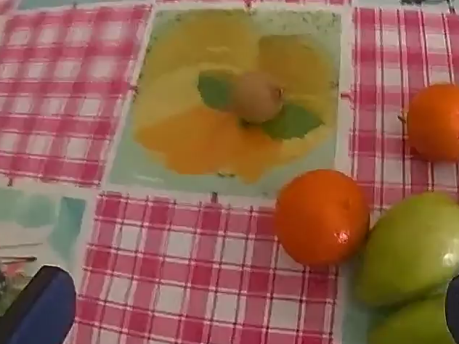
Is the green fruit @ 416,245 farther from the left or right edge of the photo?
Answer: left
A tight bounding box around the small brown fruit @ 255,98 must grow to also include the green fruit @ 416,245. Which side edge has to be pushed outward, the right or left one?
Answer: right
Scrolling through this picture from its lower end, which of the green fruit @ 416,245 or the small brown fruit @ 255,98 do you come across first?
Answer: the green fruit
